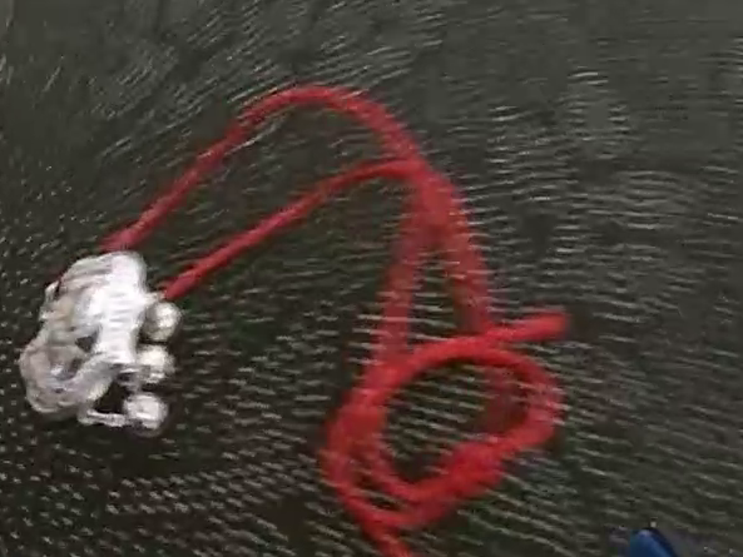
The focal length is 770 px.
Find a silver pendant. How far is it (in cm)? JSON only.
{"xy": [102, 343], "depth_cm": 13.6}
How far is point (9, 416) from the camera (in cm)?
14.2
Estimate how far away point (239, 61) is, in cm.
18.1
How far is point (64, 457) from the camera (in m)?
0.138
